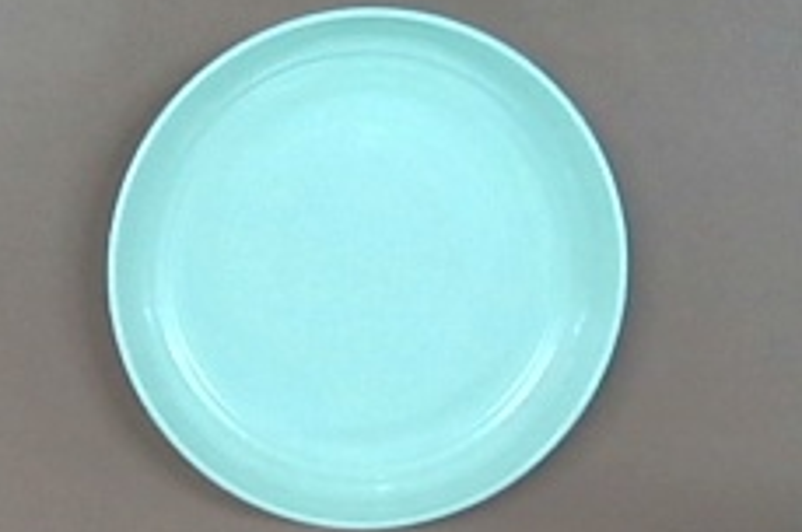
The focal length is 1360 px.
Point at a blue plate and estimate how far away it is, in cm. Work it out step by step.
Position in the image: (369, 250)
Endpoints: (110, 269), (625, 269)
Size in pixels = 625 - 110 = 515 px
Real size ≈ 19.8 cm
Depth = focal length × real size / size in pixels = 1360 × 19.8 / 515 = 52.3 cm
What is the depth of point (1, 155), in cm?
53.6
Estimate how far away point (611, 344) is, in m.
0.53
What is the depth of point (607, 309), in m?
0.52
